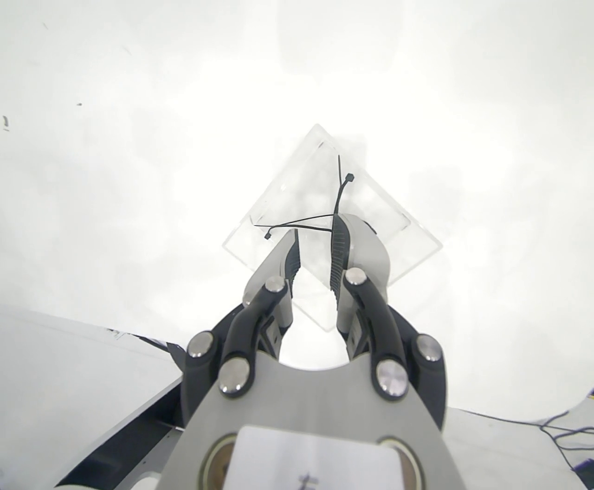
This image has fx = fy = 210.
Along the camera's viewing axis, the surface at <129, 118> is 0.157 meters out.
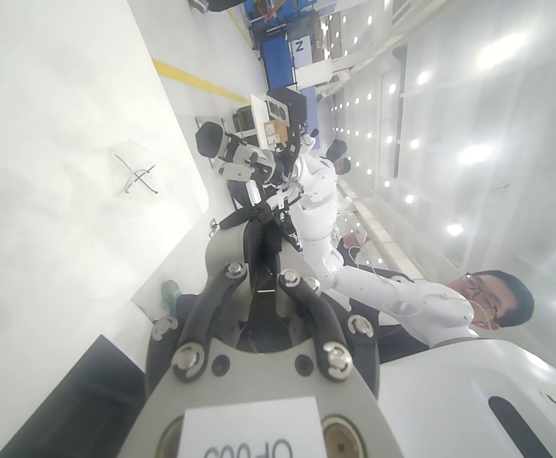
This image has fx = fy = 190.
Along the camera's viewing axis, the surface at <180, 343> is 0.066 meters out.
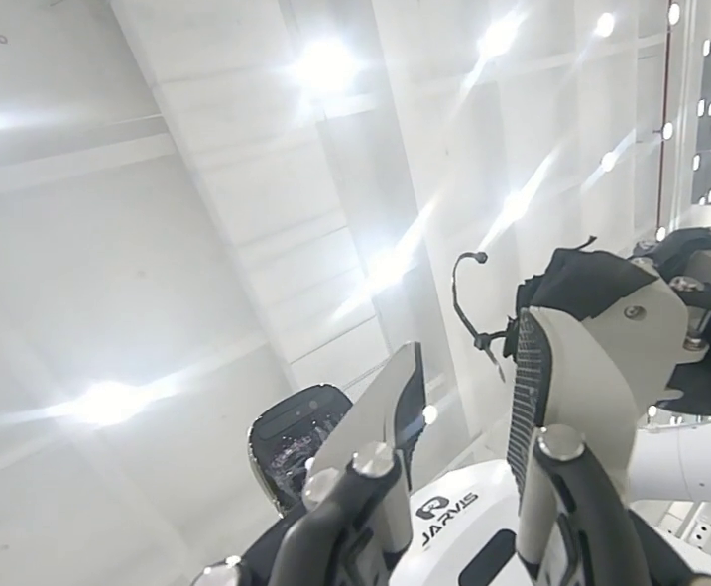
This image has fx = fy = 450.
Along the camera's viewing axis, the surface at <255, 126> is 2.461 meters out.
